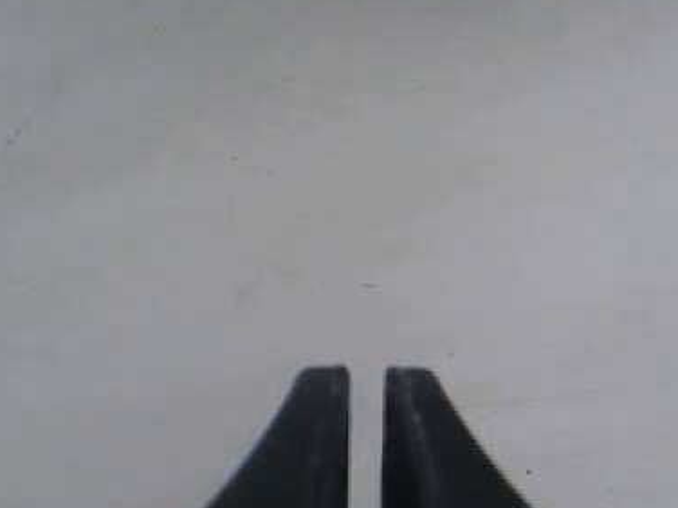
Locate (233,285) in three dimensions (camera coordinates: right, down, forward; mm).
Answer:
(-41, 12, 346)

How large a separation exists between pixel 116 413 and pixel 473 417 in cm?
14.0

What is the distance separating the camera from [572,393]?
1.091 ft

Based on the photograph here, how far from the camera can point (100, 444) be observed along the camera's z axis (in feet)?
1.187

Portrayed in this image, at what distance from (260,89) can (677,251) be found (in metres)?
0.165

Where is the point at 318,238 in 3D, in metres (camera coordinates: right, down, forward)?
(-0.008, -0.006, 0.339)

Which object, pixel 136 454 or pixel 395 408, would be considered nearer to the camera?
pixel 395 408

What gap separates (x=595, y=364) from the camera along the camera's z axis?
1.083ft

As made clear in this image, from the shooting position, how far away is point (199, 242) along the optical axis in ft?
1.135

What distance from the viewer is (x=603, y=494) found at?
336 millimetres

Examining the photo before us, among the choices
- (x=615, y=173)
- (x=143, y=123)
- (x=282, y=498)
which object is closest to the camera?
(x=282, y=498)

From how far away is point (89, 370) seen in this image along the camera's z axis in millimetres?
359

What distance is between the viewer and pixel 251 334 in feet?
1.140

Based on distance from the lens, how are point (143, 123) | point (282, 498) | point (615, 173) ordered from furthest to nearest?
point (143, 123)
point (615, 173)
point (282, 498)

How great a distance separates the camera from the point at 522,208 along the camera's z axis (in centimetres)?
32.7

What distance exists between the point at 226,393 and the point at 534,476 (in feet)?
0.399

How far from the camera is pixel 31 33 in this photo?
1.132ft

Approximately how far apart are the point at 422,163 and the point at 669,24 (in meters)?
0.101

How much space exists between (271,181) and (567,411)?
0.462 ft

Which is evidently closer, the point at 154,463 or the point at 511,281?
the point at 511,281

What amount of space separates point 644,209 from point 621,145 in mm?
25

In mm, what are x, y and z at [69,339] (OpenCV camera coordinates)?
(-106, 33, 358)

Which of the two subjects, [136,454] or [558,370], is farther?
[136,454]
